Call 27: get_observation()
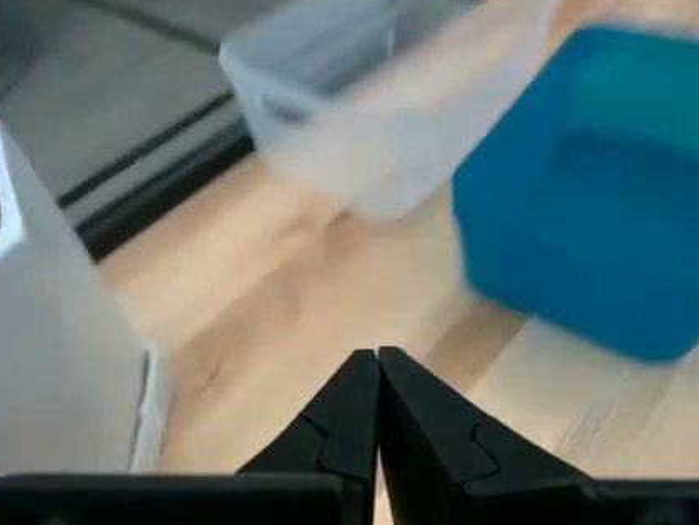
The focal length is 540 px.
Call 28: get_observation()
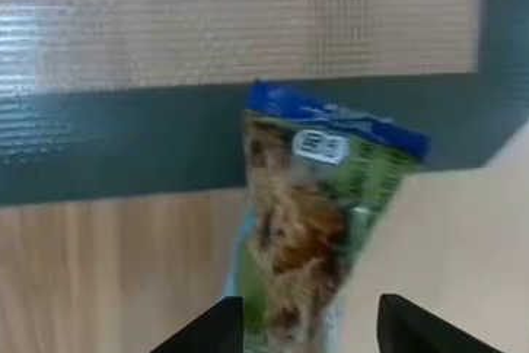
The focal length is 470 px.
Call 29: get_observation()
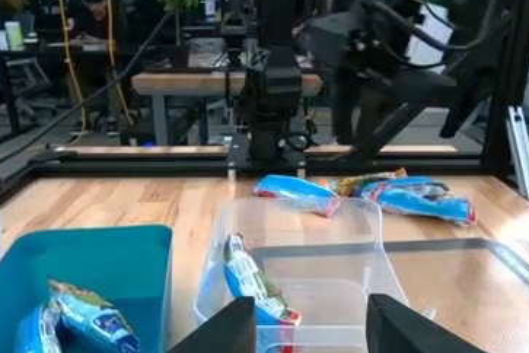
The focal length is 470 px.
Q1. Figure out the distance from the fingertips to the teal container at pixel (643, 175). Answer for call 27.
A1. 296 mm from the fingertips.

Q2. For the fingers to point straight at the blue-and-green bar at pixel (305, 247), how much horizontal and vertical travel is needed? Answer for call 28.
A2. It needs 2 mm left and 16 mm up.

